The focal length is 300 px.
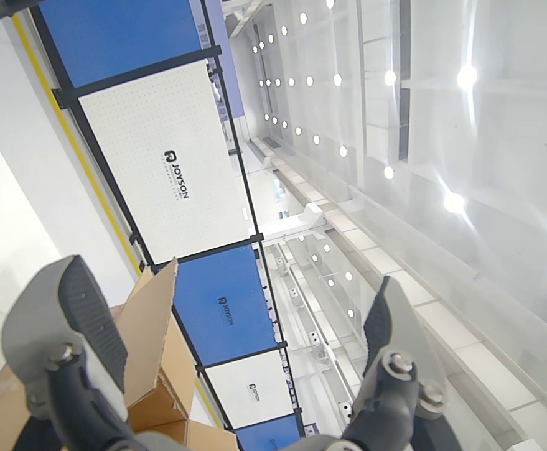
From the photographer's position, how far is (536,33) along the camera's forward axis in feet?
19.877

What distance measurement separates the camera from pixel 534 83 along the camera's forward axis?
640.3cm

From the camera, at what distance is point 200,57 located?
2110 mm

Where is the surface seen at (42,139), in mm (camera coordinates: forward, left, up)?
(1668, 1383, 532)

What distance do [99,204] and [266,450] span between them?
178.87 inches

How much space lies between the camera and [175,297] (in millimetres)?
2860

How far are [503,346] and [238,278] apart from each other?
8.276m

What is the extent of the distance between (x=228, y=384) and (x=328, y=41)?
11.548 metres

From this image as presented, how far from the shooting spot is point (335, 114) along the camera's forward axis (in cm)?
1167.9

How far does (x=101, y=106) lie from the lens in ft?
6.780

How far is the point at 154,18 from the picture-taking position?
195.1 centimetres

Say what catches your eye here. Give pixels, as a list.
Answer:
- box [154,364]

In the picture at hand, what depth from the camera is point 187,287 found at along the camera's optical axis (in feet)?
9.313

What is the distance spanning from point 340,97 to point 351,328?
314.69 inches

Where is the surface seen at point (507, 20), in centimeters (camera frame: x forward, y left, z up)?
(645.5, -467.0, 412.0)

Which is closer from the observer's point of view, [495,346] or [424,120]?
[495,346]

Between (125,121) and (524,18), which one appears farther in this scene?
(524,18)

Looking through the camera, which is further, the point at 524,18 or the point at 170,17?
the point at 524,18
